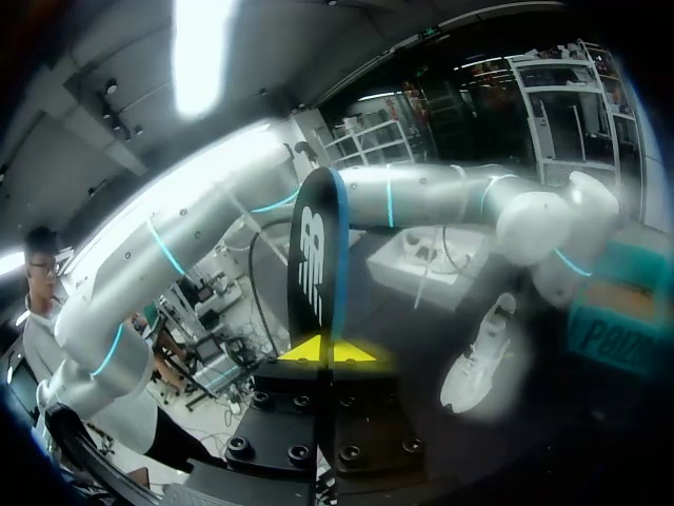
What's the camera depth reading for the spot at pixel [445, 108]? approx. 9.6 ft
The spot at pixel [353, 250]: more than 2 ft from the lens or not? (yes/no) yes
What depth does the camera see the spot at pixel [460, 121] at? approx. 9.5 ft
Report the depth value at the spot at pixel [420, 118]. approx. 9.1 ft
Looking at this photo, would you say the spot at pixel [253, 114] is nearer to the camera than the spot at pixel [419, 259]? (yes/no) no
